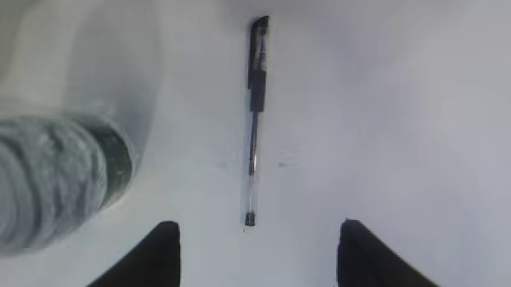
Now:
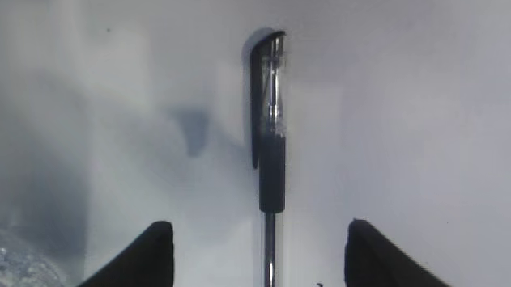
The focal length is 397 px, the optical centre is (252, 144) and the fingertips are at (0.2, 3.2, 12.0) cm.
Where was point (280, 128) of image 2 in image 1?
[264, 65]
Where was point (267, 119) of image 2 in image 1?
[258, 59]
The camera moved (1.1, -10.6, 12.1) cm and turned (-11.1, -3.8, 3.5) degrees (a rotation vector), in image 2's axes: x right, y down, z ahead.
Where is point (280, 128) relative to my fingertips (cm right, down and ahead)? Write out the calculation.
Same point in image 1: (264, 65)
Lens distortion: small
Without the rotation = (264, 65) rotated by (11.1, 3.8, -3.5) degrees = (284, -21)
Disparity in y = -21 - 128 = -149 px
Pixels from centre = -21 - 144 = -165 px
Depth = (focal length * move down - pixels from centre * move ahead) / disparity = (397 * (-10.6) - (-165) * 12.1) / (-149) = (-4208.2 - (-1996.5)) / (-149) = -2211.7 / (-149) = 14.8 cm
Right of the camera = (x - centre x) * depth / focal length = (280 - 252) * 14.8 / 397 = 1.0 cm
Down from the camera = (y - centre y) * depth / focal length = (128 - 144) * 14.8 / 397 = -0.6 cm
From the fingertips = (right, down, depth) - fingertips = (1.0, -0.6, 14.8) - (0.2, 3.2, 12.0) = (0.8, -3.8, 2.8) cm
Would closing now pinch that exact spot? no
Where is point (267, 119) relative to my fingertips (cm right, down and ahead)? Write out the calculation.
Same point in image 1: (258, 59)
Lens distortion: small
Without the rotation = (258, 59) rotated by (11.1, 3.8, -3.5) degrees = (278, -27)
Disparity in y = -27 - 119 = -146 px
Pixels from centre = -27 - 144 = -171 px
Depth = (focal length * move down - pixels from centre * move ahead) / disparity = (397 * (-10.6) - (-171) * 12.1) / (-146) = (-4208.2 - (-2069.1)) / (-146) = -2139.1 / (-146) = 14.7 cm
Right of the camera = (x - centre x) * depth / focal length = (267 - 252) * 14.7 / 397 = 0.6 cm
Down from the camera = (y - centre y) * depth / focal length = (119 - 144) * 14.7 / 397 = -0.9 cm
From the fingertips = (right, down, depth) - fingertips = (0.6, -0.9, 14.7) - (0.2, 3.2, 12.0) = (0.4, -4.1, 2.7) cm
Would closing now pinch that exact spot? no
